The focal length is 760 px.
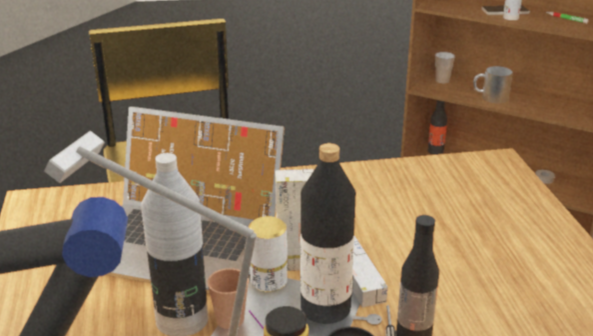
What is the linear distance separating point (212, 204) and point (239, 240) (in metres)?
0.111

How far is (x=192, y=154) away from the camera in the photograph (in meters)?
1.537

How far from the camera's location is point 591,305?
1.317 metres

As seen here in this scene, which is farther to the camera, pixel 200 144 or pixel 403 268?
pixel 200 144

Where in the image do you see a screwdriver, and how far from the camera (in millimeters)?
(390, 330), 1241 millimeters

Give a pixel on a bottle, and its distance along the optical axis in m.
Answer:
(175, 255), 1.174 m

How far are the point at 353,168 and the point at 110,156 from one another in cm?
103.5

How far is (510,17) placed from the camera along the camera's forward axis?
2.373 meters

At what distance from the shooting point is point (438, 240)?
1.493 metres

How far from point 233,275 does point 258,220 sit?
0.363 feet

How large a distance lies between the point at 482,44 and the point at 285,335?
1857 mm

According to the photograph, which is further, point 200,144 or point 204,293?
point 200,144

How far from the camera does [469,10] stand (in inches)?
96.79

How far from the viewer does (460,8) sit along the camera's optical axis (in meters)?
2.476

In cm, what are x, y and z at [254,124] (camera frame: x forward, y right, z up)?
(149.6, -8.3, 8.5)

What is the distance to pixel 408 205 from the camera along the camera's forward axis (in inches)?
63.23

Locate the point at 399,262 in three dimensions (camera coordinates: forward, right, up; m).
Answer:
(1.430, 0.195, -0.178)

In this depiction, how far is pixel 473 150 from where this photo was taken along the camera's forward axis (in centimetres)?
284.1

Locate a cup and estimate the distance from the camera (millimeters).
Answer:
(225, 300), 1228 millimeters
